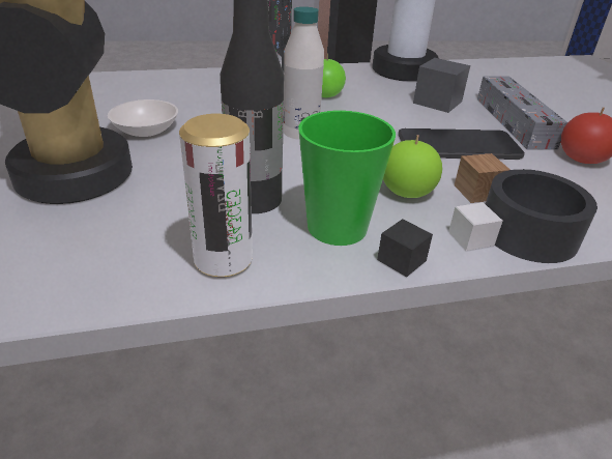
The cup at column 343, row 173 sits 16.2 inches from the camera.
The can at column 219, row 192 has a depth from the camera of 14.6 inches.
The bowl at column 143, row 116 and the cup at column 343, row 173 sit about 15.2 inches from each other.
